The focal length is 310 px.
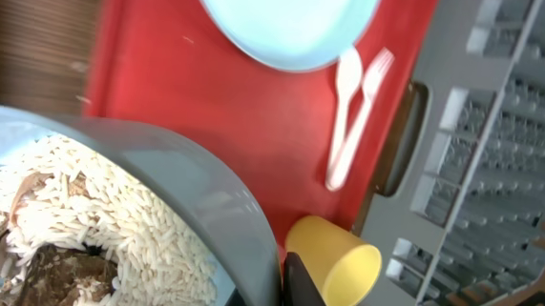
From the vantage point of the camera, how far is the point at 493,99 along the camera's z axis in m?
0.307

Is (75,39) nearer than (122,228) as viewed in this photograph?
No

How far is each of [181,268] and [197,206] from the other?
1.76 inches

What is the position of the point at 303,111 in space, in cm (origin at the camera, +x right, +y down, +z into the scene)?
(3.1, -4.1, 30.8)

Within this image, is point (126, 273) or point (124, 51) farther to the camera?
point (124, 51)

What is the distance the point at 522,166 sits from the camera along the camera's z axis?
0.535 m

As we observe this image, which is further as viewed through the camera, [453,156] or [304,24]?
[453,156]

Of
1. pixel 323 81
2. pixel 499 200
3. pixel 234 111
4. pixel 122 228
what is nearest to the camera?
pixel 122 228

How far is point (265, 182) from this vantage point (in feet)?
1.020

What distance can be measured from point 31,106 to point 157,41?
91 millimetres

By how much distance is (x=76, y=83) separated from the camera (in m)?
0.211

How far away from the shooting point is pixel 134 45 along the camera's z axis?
0.715 feet

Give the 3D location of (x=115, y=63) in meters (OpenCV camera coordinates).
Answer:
(-0.108, -0.062, 0.216)

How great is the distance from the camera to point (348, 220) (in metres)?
0.381

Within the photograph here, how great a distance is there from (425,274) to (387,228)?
68 millimetres

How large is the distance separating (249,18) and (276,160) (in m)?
0.132

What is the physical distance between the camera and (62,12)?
0.196 meters

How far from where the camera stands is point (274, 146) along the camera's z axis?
0.303m

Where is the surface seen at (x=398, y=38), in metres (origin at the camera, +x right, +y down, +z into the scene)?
(0.140, -0.127, 0.341)

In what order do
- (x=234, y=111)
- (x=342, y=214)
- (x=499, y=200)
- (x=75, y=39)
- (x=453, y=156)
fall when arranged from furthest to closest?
(x=499, y=200)
(x=342, y=214)
(x=453, y=156)
(x=234, y=111)
(x=75, y=39)

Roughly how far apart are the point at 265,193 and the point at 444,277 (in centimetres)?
32.1

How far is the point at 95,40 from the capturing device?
20.8cm

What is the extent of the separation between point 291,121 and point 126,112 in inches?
5.78
